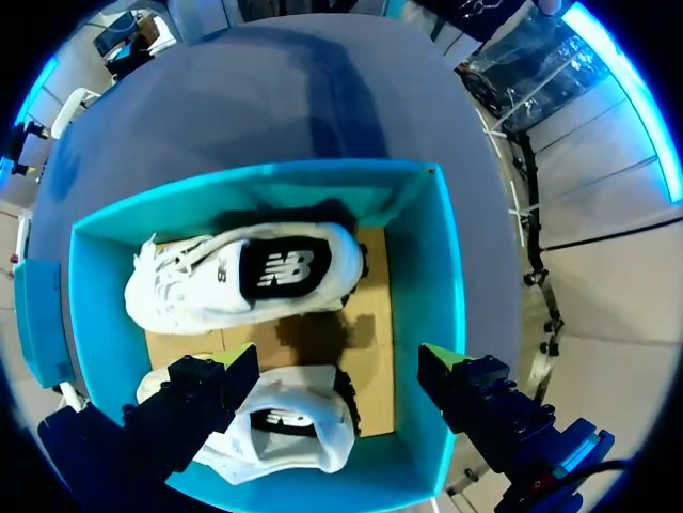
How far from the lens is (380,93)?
0.303m

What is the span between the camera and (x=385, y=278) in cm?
26.5

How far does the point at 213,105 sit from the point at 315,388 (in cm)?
45.1

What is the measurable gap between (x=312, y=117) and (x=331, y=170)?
22.4 centimetres

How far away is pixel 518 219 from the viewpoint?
3.819 ft

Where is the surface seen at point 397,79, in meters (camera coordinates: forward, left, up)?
(0.311, -0.108, 0.341)

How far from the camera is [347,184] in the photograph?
15.5cm

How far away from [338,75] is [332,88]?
43 millimetres

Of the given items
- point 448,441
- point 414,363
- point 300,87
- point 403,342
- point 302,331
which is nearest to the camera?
point 448,441

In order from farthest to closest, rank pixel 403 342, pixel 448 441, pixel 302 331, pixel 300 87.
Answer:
1. pixel 300 87
2. pixel 302 331
3. pixel 403 342
4. pixel 448 441

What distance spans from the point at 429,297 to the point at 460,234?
0.169m

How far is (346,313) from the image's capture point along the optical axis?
10.13 inches

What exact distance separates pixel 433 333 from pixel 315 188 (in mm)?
143

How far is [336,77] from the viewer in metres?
0.301

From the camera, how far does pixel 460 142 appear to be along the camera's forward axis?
0.305m

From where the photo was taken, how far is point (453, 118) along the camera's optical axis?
311 millimetres

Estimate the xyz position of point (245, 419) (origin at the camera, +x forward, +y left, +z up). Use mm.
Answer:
(144, 79, -133)

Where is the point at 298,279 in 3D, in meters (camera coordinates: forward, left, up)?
(0.214, 0.040, -0.017)

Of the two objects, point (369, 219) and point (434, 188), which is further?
point (369, 219)

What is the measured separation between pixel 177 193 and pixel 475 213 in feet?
1.191

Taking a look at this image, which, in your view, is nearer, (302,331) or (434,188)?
(434,188)

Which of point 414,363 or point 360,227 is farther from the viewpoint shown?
point 360,227

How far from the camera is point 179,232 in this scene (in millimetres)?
214
